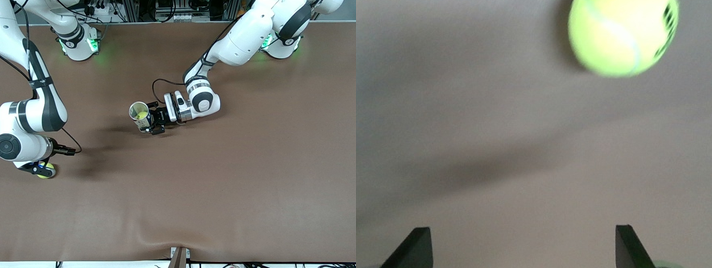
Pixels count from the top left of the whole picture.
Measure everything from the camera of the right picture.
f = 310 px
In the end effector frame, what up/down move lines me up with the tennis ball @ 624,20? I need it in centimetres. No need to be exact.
11 centimeters up.
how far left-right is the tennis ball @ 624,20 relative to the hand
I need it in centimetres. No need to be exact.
6 centimeters to the right.
